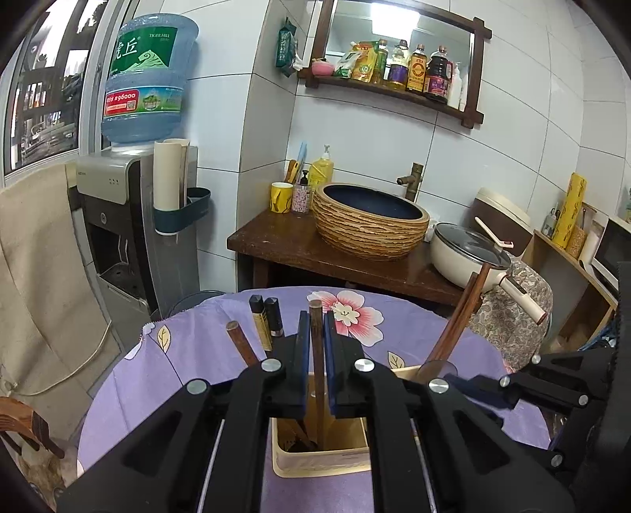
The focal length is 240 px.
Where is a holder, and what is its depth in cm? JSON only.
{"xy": [323, 457], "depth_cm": 12.4}
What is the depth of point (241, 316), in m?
0.404
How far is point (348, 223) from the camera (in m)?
0.632
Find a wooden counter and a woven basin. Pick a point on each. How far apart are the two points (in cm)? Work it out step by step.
Wooden counter: pixel (284, 245), depth ≈ 70.1 cm
Woven basin: pixel (370, 220), depth ≈ 60.4 cm
Offset across the image ≈ 23.8 cm
Depth offset = 70.1 - 60.4 = 9.7 cm
Straight-line distance = √(offset across the image² + depth offset²) = √(23.8² + 9.7²) = 25.7 cm
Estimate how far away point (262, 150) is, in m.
0.757
